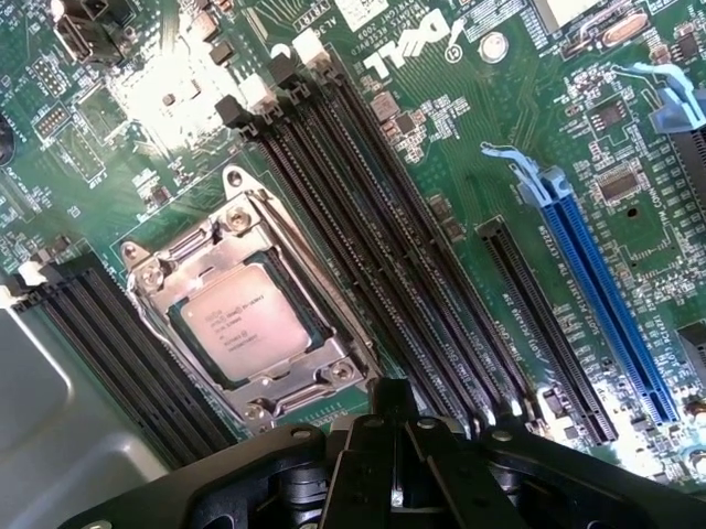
Q: Give me the range from the camera to the surface at (385, 259). I need it in cm. Tell me briefly.
A: Around 14.9 centimeters.
Q: Estimate the real-world distance between the cpu cover at (237, 215) and the green motherboard at (463, 165). I need it in cm. Tell me briefly.
A: Best guess: 7.8 centimeters.
Q: Which is closest to the camera between the green motherboard at (463, 165) and the surface at (57, 362)? Tell me briefly.
A: The closer one is the green motherboard at (463, 165).
Q: Give the depth of the cpu cover at (237, 215) relative to the camera. I need it in cm. Tell me briefly.
A: Looks like 15.2 centimeters.
Q: Range to the surface at (690, 234) in cm? Tell me briefly.
A: Approximately 13.3 centimeters.
